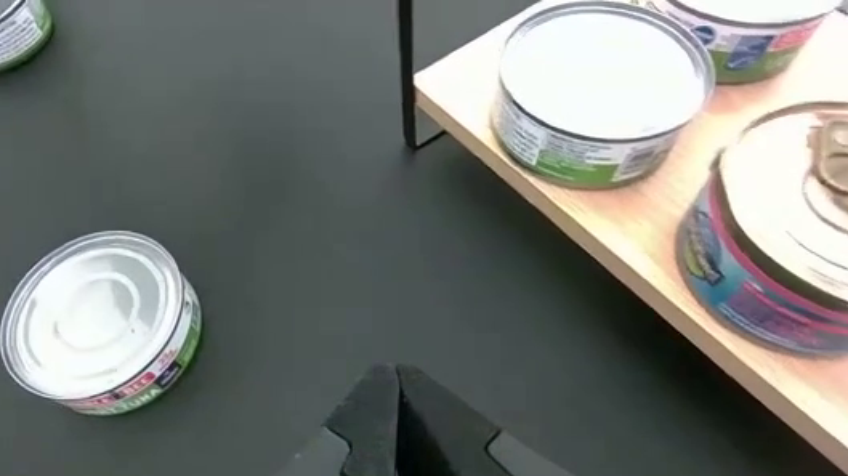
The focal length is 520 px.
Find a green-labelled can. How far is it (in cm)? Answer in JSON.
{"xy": [103, 322], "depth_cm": 23.5}
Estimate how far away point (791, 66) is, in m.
0.250
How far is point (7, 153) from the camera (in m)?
0.339
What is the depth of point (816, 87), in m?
0.242
